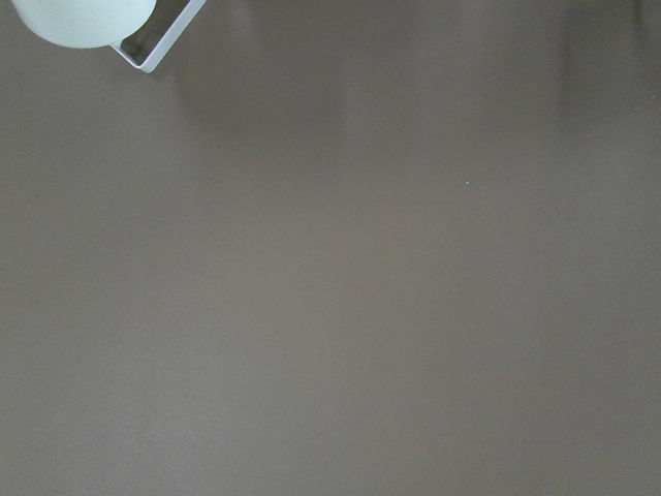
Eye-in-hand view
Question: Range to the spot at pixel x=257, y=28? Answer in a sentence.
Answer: From where the picture was taken, the spot at pixel x=257, y=28 is about 33.5cm away.

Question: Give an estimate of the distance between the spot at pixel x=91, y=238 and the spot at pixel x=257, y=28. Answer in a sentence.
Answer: The straight-line distance between the spot at pixel x=91, y=238 and the spot at pixel x=257, y=28 is 19.9cm.

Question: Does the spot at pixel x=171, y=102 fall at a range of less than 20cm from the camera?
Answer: no

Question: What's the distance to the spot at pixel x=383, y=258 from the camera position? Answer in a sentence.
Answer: The distance between the camera and the spot at pixel x=383, y=258 comes out to 34.2cm.

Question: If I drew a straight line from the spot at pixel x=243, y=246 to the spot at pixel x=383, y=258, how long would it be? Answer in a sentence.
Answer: Taking depth into account, the spot at pixel x=243, y=246 and the spot at pixel x=383, y=258 are 10.3cm apart.

